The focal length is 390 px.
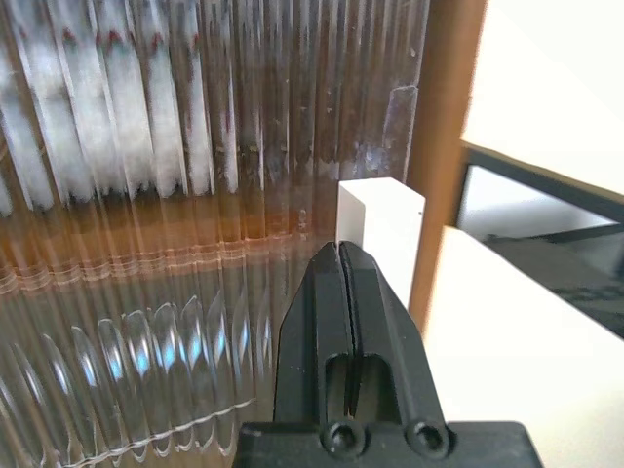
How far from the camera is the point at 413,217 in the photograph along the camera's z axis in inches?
4.21

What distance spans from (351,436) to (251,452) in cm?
1.5

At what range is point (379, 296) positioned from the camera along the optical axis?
0.077m

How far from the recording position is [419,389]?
0.064 metres

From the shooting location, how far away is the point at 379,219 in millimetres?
103

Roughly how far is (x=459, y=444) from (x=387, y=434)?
0.010 metres

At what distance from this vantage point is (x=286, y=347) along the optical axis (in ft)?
0.230

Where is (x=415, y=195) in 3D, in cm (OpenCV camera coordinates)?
(3.1, -1.1, 10.9)

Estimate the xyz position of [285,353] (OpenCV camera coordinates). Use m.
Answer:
(-0.004, 0.022, 0.069)

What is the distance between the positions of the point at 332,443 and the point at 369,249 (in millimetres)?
52

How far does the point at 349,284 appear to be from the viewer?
0.081 m

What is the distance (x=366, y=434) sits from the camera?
0.188 feet

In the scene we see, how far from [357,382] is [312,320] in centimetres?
1.4

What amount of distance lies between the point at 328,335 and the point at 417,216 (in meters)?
0.051

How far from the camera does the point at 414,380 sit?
2.55 inches

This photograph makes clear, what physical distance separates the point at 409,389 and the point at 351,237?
5.0 cm

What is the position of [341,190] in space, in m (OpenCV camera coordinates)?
(0.010, -0.012, 0.112)

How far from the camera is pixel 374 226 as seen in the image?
10.2 cm
